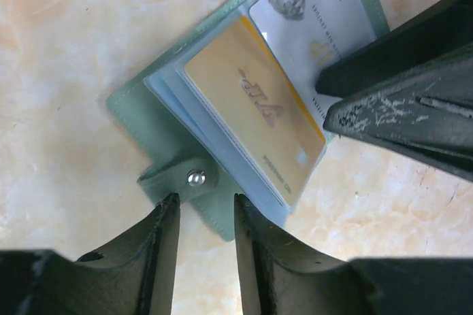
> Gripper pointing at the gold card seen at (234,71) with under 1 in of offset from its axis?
nope
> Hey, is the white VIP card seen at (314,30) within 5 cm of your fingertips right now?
nope
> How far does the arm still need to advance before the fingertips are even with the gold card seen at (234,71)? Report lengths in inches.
1.5
